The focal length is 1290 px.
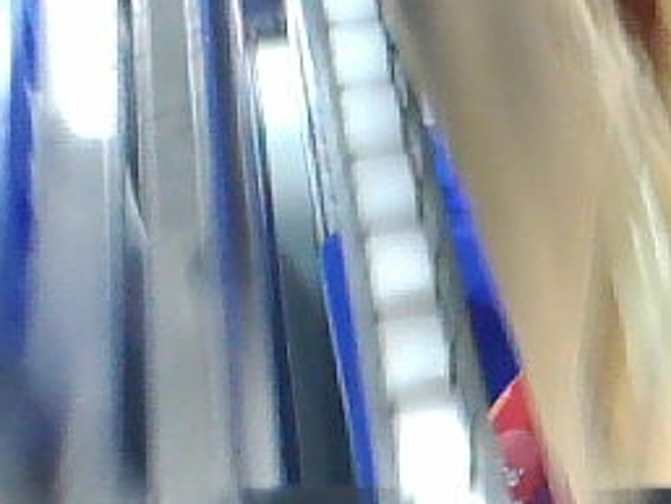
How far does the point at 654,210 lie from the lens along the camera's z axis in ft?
0.779

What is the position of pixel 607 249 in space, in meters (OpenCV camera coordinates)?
(0.058, 0.000, 0.271)

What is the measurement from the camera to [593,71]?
0.238 m

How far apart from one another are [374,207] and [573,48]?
26.7 centimetres

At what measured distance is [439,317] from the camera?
0.480 m

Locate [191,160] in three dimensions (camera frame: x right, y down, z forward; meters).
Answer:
(-0.053, -0.034, 0.484)

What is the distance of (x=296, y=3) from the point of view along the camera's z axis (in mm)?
593

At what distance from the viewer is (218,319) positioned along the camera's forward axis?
1.451ft

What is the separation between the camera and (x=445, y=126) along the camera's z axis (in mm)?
410

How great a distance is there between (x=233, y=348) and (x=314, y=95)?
158 mm

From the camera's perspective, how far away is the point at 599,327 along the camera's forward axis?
0.296 m

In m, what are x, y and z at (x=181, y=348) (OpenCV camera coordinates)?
(-0.050, 0.032, 0.434)

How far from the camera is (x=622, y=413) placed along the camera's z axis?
300mm

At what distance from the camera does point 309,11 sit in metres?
0.588
